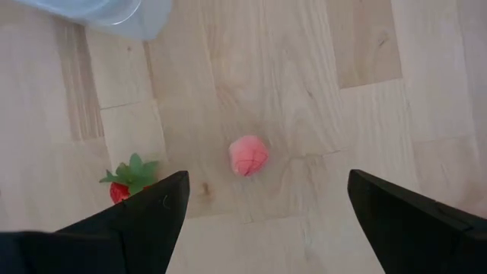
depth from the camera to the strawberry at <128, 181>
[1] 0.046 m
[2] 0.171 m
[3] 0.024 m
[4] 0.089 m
2
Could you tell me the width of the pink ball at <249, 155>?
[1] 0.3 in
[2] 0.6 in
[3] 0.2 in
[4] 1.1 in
4
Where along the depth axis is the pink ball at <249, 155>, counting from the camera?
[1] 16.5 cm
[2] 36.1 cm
1
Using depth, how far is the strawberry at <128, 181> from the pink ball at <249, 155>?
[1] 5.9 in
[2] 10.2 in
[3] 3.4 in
3
